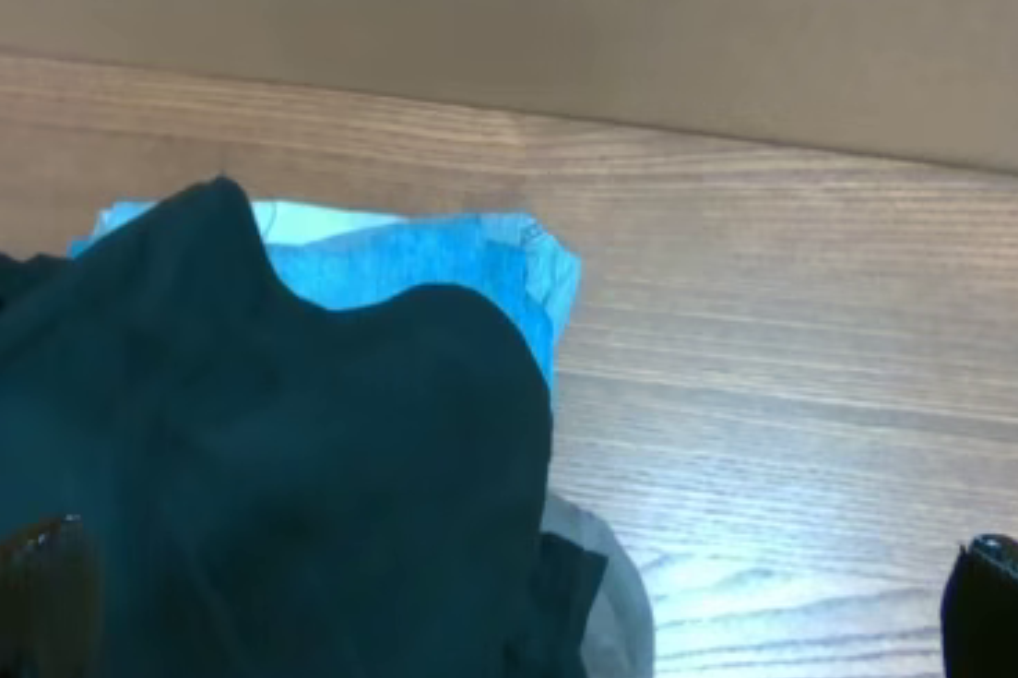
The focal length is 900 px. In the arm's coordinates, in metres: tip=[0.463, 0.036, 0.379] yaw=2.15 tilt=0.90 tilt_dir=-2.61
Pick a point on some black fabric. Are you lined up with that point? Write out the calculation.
Black fabric: pixel (289, 449)
Going straight down, the gripper lands at: (487, 638)
Error right in the picture ≈ -0.063 m
Error up in the picture ≈ 0.053 m
Picture right, in the arm's axes = (cos(yaw), sin(yaw)) = (cos(2.15), sin(2.15)) = (-0.547, 0.837)
Picture up, in the arm's axes = (-sin(yaw), cos(yaw)) = (-0.837, -0.547)
Move = error right · picture right + error up · picture up = -0.063 · (-0.547, 0.837) + 0.053 · (-0.837, -0.547) = (-0.010, -0.082) m
Goal = tip + move = (0.463, 0.036) + (-0.010, -0.082) = (0.453, -0.046) m
Distance to move = √((-0.010)² + (-0.082)²) = 0.083 m
Lined up (within 0.02 m)? 0.083 ≥ 0.02, so no
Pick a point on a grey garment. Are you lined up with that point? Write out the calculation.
Grey garment: pixel (621, 621)
Going straight down, the gripper lands at: (487, 638)
Error right in the picture ≈ 0.054 m
Error up in the picture ≈ 0.010 m
Picture right, in the arm's axes = (cos(yaw), sin(yaw)) = (cos(2.15), sin(2.15)) = (-0.547, 0.837)
Picture up, in the arm's axes = (-sin(yaw), cos(yaw)) = (-0.837, -0.547)
Move = error right · picture right + error up · picture up = 0.054 · (-0.547, 0.837) + 0.010 · (-0.837, -0.547) = (-0.038, 0.040) m
Goal = tip + move = (0.463, 0.036) + (-0.038, 0.040) = (0.425, 0.076) m
Distance to move = √((-0.038)² + 0.040²) = 0.055 m
Lined up (within 0.02 m)? 0.055 ≥ 0.02, so no
